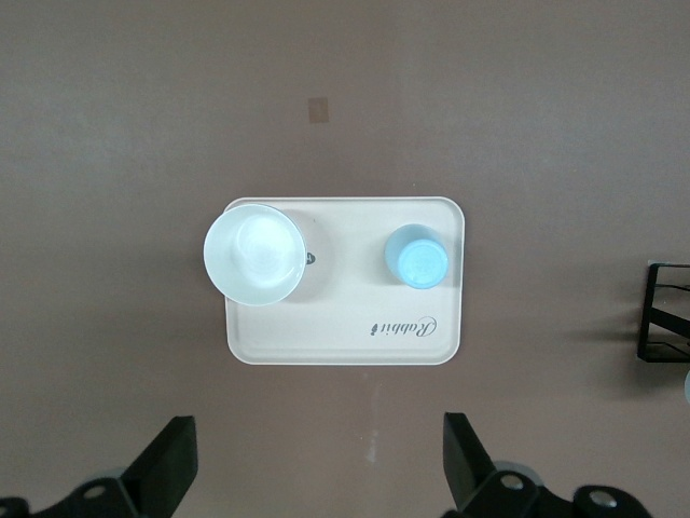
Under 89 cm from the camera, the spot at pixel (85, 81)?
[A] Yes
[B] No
[A]
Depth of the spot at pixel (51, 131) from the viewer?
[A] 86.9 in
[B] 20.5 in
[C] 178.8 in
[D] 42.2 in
[B]
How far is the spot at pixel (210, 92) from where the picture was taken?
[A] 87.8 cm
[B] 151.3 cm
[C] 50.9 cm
[C]
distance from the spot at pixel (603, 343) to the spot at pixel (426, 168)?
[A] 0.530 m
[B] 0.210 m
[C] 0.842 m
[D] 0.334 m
[D]
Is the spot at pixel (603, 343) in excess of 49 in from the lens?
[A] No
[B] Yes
[A]
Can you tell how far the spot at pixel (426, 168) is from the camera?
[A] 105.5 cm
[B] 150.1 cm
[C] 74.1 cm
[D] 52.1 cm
[D]
